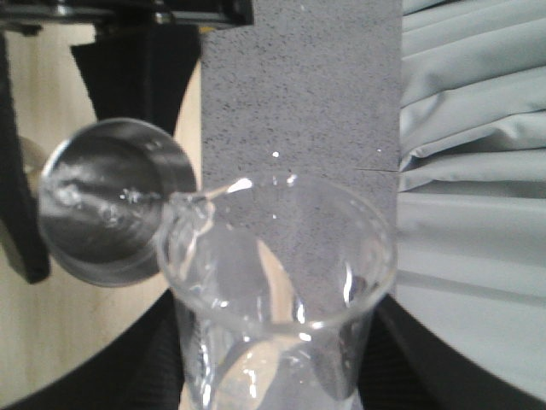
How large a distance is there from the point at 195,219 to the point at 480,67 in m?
0.487

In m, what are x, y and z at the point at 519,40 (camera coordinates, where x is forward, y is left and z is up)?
(0.446, -0.258, 0.165)

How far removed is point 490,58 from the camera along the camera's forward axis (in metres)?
0.472

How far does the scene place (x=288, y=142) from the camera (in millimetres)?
403

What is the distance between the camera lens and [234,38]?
353 mm

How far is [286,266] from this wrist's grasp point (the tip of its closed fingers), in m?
0.014

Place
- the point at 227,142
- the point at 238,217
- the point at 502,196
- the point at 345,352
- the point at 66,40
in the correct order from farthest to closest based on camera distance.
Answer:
1. the point at 502,196
2. the point at 227,142
3. the point at 66,40
4. the point at 238,217
5. the point at 345,352

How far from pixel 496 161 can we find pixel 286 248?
41.1cm

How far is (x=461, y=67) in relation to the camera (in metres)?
0.495

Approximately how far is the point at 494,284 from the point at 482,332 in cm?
6.2

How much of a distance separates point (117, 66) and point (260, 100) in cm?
24.8

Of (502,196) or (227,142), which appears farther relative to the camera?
(502,196)

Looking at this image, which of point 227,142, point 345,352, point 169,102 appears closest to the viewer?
point 345,352

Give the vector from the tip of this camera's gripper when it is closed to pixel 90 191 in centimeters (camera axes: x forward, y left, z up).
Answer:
(0.6, 5.5, 3.3)

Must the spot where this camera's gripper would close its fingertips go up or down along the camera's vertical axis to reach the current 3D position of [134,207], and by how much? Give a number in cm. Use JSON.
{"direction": "up", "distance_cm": 2.8}

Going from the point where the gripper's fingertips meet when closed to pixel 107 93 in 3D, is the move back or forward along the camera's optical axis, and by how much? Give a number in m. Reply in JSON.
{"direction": "forward", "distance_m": 0.026}

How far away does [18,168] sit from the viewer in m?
0.107

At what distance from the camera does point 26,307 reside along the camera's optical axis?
232 millimetres

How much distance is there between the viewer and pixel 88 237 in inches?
4.92

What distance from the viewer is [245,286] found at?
0.104 meters

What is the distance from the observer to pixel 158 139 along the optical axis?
123mm

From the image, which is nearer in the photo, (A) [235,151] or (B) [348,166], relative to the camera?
(A) [235,151]

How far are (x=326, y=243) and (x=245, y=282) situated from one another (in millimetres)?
43

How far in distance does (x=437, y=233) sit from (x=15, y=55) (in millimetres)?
474

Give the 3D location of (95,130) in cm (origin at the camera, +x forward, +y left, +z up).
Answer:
(10.9, 4.7, 1.7)

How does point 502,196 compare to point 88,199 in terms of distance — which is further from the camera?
point 502,196

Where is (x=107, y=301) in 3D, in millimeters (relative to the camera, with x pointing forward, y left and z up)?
(264, 106, -66)
